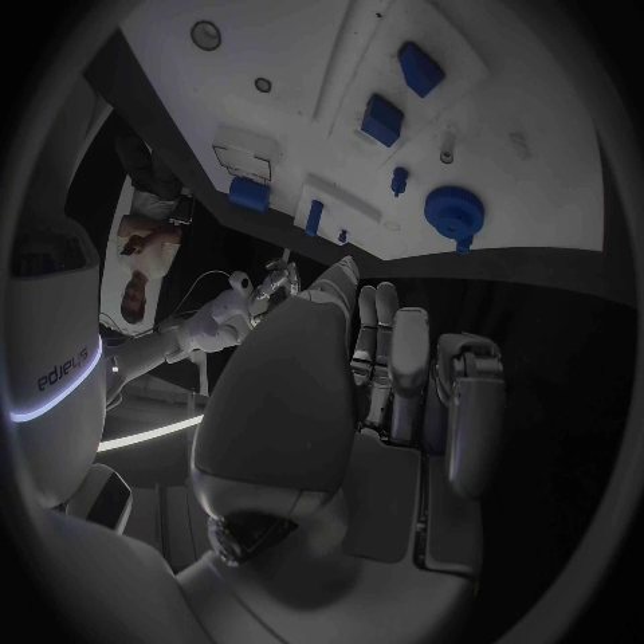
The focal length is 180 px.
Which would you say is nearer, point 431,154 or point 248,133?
point 431,154

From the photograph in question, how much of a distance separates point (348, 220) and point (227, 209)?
1.161ft

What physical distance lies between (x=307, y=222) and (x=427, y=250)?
0.20m

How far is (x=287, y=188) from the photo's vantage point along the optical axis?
0.761ft

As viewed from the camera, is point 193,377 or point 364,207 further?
point 193,377

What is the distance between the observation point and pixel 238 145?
5.35 inches

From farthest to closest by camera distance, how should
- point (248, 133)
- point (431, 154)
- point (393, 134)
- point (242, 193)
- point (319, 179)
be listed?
point (242, 193) → point (319, 179) → point (248, 133) → point (431, 154) → point (393, 134)

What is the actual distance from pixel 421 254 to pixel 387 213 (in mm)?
116

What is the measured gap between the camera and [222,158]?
15.1 cm

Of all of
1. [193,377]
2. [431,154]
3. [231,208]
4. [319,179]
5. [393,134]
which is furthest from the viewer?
[193,377]

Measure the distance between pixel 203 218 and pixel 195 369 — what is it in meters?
0.94

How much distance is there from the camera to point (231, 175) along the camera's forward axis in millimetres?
201

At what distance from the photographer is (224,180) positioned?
0.24 metres

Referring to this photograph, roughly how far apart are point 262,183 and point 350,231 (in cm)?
14.9

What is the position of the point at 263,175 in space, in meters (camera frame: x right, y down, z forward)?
(-0.071, -0.137, 0.177)

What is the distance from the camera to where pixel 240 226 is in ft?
1.73

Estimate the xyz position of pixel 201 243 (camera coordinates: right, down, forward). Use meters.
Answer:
(-0.880, -0.458, 1.078)

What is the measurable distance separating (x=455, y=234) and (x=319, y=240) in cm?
34.7

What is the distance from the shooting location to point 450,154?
0.268ft

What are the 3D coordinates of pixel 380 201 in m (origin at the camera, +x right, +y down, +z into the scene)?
(0.067, -0.119, 0.197)

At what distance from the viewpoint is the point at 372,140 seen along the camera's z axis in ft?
0.35

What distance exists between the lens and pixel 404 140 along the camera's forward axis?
9.6cm

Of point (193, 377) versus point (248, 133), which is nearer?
point (248, 133)
